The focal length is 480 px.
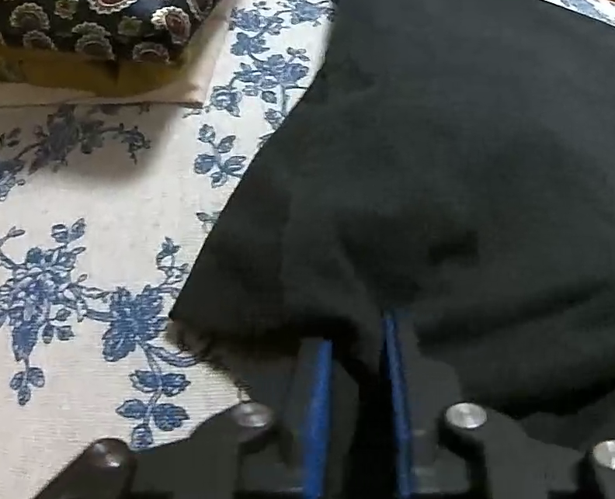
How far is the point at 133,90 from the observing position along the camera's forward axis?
17.1 cm

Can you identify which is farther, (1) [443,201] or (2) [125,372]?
(1) [443,201]

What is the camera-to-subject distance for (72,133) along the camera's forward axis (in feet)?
0.544

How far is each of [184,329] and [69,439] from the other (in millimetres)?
46

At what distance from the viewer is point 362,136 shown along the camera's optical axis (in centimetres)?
15.6

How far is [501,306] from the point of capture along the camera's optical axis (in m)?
0.130

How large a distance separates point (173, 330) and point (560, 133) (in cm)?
16.5

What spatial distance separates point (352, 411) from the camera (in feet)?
0.366

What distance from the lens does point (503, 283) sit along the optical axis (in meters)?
0.135

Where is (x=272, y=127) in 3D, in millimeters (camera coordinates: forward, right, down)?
(178, -14, -46)

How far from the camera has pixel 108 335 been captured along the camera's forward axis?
0.124 m

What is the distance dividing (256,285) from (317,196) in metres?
0.033

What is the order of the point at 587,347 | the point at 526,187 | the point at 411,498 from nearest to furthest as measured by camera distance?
the point at 411,498
the point at 587,347
the point at 526,187

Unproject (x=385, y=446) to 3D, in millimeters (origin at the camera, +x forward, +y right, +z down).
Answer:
(107, 18, 48)

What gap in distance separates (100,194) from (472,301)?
0.406 ft

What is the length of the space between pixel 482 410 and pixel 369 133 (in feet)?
0.345

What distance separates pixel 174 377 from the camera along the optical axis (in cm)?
12.1

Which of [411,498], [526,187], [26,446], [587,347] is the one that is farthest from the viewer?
[526,187]

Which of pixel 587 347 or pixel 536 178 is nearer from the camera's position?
pixel 587 347

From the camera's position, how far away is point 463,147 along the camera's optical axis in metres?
0.158

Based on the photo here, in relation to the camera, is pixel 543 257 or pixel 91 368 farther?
pixel 543 257

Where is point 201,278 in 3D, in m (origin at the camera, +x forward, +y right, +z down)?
(0.129, -0.029, 0.008)

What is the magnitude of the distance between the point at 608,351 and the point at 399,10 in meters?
0.185
